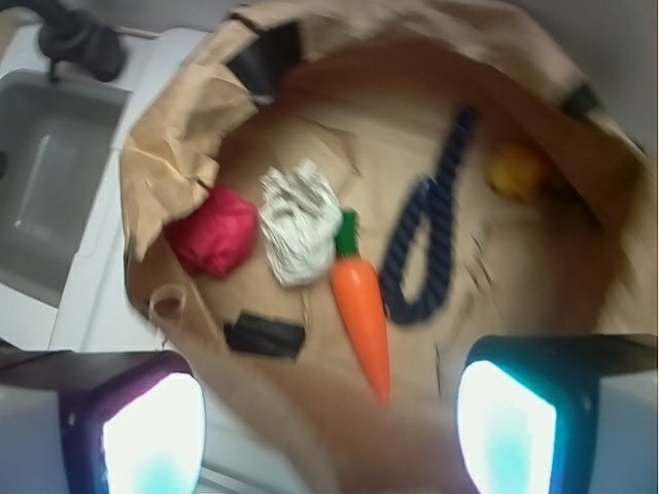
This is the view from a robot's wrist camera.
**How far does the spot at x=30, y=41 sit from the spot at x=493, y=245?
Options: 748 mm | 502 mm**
502 mm

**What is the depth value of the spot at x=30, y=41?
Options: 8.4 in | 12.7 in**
12.7 in

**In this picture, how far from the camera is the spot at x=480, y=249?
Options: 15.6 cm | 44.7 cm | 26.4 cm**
26.4 cm

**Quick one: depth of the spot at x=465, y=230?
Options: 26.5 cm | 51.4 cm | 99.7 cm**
26.5 cm

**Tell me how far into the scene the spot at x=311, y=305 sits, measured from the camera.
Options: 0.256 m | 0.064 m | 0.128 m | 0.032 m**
0.256 m

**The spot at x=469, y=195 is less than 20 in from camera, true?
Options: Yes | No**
Yes

